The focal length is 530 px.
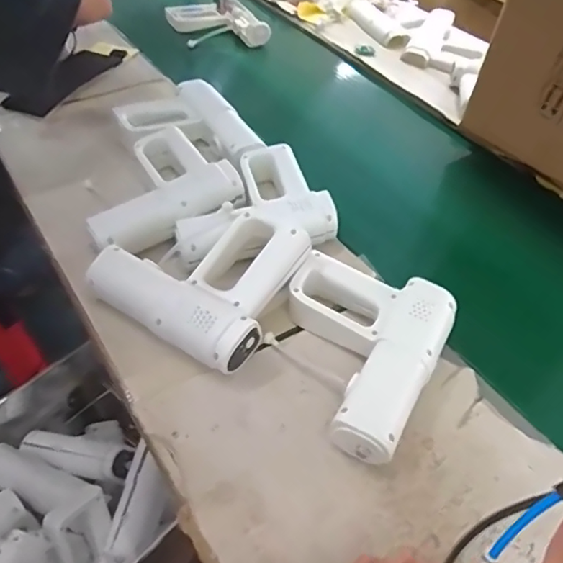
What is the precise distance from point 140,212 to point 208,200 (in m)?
0.091

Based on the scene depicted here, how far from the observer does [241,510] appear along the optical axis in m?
0.484

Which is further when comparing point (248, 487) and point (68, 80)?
point (68, 80)

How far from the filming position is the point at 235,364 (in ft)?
1.866

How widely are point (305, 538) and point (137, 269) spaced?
1.127 feet

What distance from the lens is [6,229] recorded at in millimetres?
905

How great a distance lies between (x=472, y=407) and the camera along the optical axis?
0.563m

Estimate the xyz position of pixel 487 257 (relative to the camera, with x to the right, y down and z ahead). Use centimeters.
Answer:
(33.6, -3.9, 86.5)

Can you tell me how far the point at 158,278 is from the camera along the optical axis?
24.02 inches

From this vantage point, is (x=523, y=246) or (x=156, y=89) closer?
(x=523, y=246)

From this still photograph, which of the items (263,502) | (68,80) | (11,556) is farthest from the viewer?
(68,80)

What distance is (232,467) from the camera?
1.690 feet

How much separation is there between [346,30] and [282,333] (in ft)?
3.166

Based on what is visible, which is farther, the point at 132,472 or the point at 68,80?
the point at 68,80

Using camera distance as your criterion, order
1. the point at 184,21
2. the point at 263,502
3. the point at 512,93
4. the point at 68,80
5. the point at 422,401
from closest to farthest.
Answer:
the point at 263,502 < the point at 422,401 < the point at 512,93 < the point at 68,80 < the point at 184,21

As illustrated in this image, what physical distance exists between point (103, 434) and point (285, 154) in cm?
66.1

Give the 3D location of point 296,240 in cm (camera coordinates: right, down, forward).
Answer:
(1.8, -4.6, 60.4)

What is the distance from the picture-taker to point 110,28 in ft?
3.943

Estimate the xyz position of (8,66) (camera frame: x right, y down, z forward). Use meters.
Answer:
(-0.456, -0.358, 0.887)

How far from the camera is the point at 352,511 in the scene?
485 millimetres

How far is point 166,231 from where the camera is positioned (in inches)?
27.40

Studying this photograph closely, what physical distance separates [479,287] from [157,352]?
0.537 metres

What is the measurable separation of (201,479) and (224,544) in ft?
0.214
